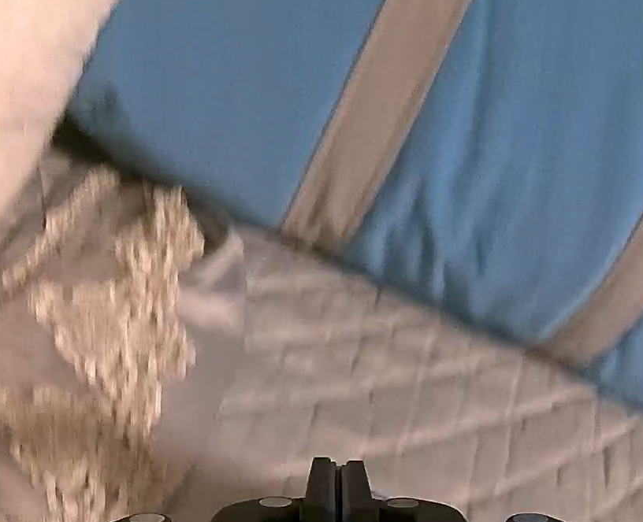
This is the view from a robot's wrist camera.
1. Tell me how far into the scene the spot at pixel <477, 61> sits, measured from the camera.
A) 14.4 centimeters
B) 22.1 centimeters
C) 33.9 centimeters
C) 33.9 centimeters
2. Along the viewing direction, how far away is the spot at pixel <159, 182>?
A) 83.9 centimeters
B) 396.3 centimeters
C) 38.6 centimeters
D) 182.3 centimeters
C) 38.6 centimeters
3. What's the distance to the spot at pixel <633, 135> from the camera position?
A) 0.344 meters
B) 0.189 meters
A) 0.344 meters
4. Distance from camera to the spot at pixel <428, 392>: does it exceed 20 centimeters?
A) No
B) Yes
B) Yes
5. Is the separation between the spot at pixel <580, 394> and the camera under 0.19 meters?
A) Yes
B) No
B) No
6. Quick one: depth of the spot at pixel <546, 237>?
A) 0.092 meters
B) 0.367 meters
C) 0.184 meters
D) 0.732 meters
B) 0.367 meters
